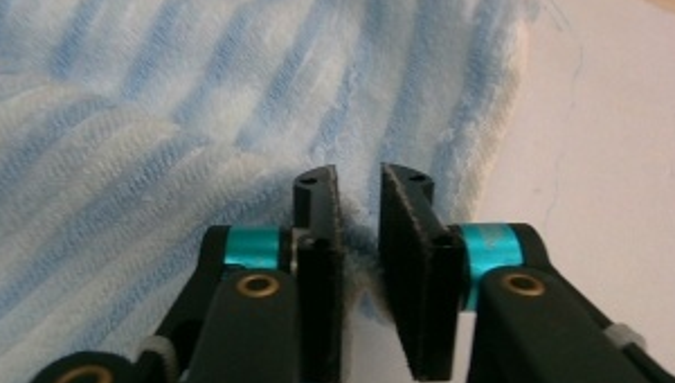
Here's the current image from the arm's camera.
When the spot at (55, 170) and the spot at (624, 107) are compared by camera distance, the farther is the spot at (624, 107).
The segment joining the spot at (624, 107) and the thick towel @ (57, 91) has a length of 17.8 cm.
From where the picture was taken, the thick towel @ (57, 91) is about 10.2 cm away.
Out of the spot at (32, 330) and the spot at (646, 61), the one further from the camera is the spot at (646, 61).
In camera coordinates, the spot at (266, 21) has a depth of 13.9 cm.
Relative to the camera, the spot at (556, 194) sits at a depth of 14.9 cm.
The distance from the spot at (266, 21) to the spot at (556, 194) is 9.9 cm.
